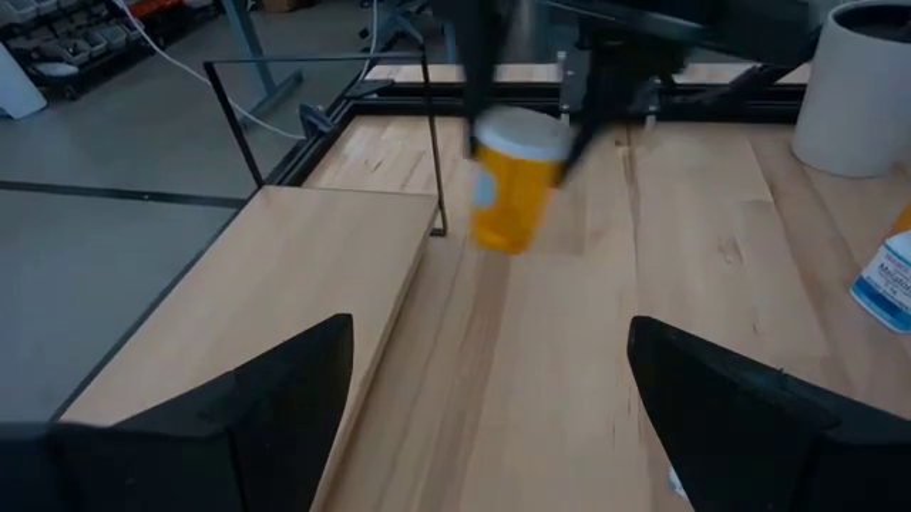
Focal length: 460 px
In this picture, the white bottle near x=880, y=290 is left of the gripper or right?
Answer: right
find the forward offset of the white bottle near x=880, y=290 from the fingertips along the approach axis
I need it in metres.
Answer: approximately 0.223 m
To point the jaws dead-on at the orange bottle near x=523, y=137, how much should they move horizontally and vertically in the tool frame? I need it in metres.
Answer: right by 0.020 m / up by 0.036 m
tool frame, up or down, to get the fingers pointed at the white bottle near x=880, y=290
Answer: down
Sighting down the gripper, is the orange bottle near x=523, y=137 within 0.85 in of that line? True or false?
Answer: false
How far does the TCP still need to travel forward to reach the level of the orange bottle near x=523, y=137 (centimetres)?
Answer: approximately 12.9 cm
